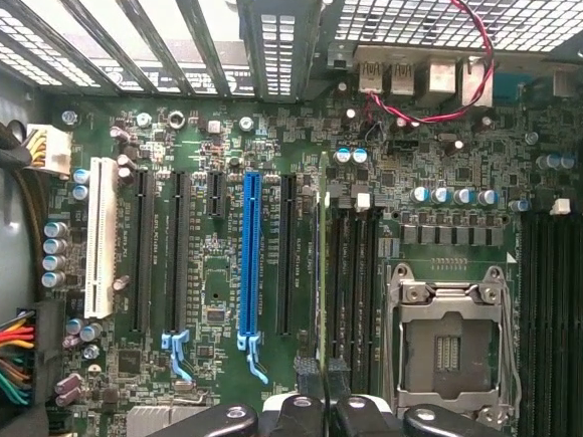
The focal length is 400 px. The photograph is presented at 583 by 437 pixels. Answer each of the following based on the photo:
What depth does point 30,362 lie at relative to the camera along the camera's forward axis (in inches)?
7.93

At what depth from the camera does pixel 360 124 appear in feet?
0.76

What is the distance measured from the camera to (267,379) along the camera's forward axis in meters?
0.23

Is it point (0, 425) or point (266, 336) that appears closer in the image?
point (0, 425)

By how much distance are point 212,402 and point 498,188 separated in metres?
0.21

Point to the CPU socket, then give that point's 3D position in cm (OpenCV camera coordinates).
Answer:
[447, 344], at (9.1, 7.3, 22.6)

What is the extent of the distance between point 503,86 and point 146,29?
0.19 m

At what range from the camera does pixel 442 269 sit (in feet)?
0.75

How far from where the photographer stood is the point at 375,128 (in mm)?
216

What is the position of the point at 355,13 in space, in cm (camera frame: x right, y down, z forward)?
(2.8, -8.9, 17.1)

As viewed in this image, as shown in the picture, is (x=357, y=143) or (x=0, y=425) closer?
(x=0, y=425)

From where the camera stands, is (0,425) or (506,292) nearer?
(0,425)

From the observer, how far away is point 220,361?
22.5cm

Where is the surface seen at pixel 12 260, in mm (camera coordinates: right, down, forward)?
(-145, 22, 207)

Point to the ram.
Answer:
[323,279]

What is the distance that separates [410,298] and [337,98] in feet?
0.40

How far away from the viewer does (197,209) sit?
22.8 centimetres

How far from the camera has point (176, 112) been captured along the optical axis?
0.23 metres

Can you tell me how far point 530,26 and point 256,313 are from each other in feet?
0.64

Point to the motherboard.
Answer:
(212,308)
